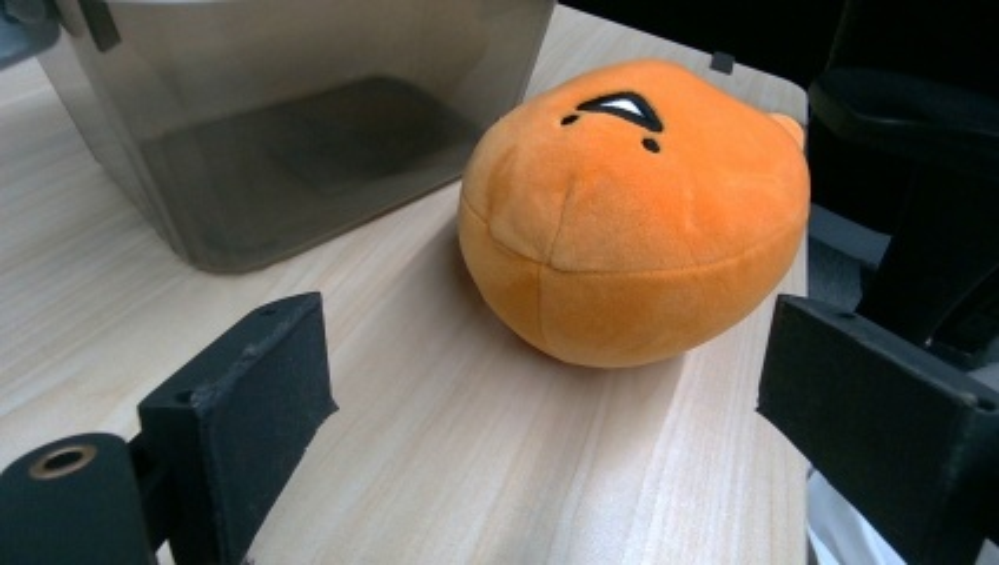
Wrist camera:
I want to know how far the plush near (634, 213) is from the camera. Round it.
around 15 centimeters

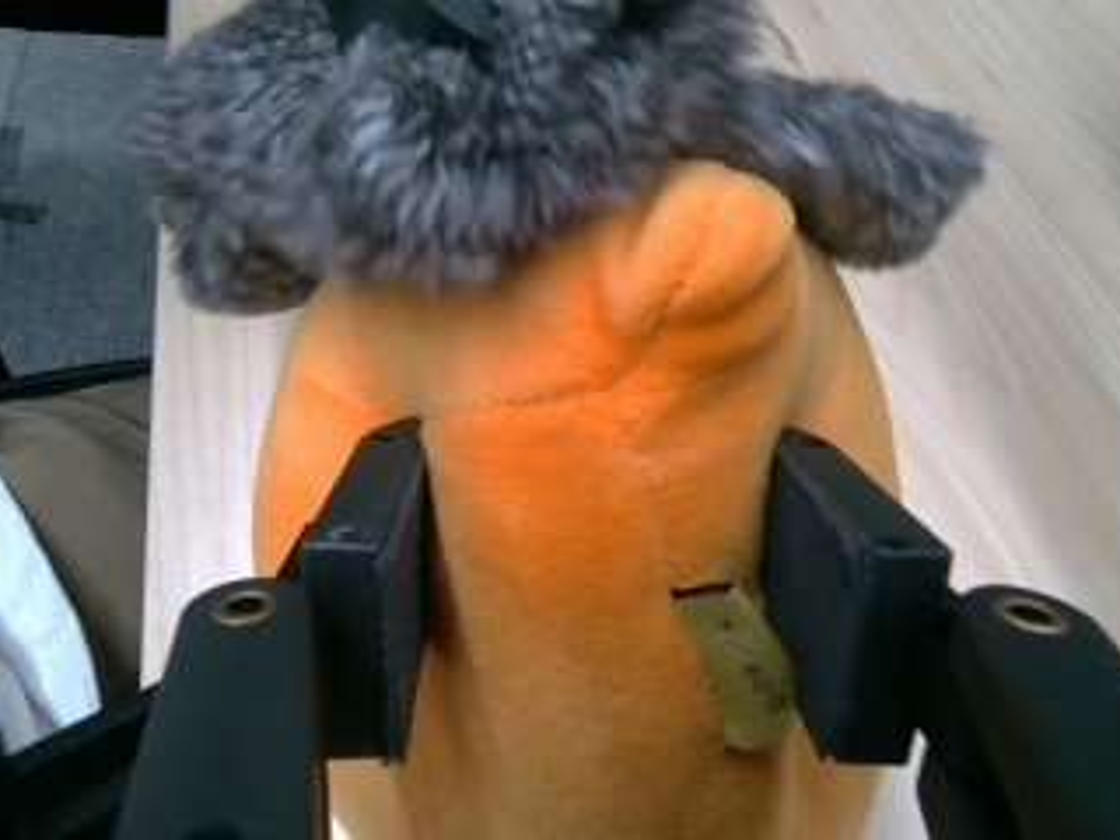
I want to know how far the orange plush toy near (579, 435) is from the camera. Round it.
around 9 centimeters

